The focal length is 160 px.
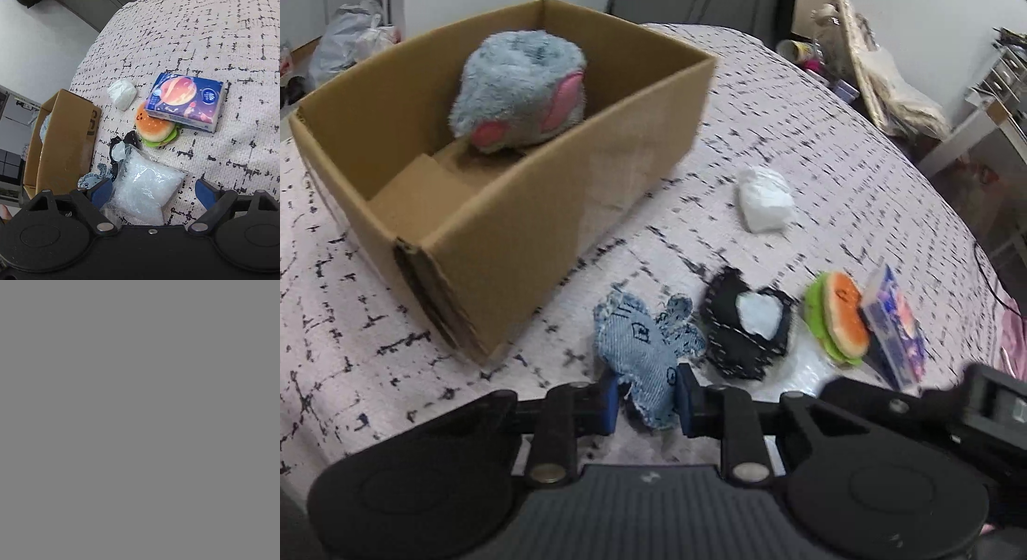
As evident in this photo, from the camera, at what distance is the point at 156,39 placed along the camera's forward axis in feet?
0.879

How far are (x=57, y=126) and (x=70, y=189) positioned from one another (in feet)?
0.343

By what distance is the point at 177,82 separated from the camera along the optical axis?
154 millimetres

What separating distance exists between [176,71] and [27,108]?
1.722 m

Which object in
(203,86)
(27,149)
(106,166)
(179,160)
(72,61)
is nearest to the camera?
(203,86)

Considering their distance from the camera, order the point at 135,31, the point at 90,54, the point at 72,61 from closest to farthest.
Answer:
the point at 135,31
the point at 90,54
the point at 72,61

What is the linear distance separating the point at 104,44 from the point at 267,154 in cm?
49.2

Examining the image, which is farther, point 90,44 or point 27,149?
point 27,149

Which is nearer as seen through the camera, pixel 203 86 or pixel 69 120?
pixel 203 86

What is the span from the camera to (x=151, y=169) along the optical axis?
15.6cm

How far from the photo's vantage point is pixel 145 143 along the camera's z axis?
18.5 centimetres

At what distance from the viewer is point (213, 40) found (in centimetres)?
17.9

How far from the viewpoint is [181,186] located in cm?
15.8

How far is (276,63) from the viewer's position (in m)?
0.110

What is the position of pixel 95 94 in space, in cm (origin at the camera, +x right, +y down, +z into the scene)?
(-10.4, -10.4, 35.3)

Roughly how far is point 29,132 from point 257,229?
2782 millimetres

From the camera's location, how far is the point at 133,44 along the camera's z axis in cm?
31.5

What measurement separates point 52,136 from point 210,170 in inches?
8.98

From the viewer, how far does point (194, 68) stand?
18.7cm

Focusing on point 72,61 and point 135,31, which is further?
point 72,61

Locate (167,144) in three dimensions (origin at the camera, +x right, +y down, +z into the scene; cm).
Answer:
(3.1, 0.5, 17.9)

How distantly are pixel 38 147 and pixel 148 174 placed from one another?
1.027ft

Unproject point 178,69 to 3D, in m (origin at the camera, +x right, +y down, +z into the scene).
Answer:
(0.052, -0.098, 0.204)
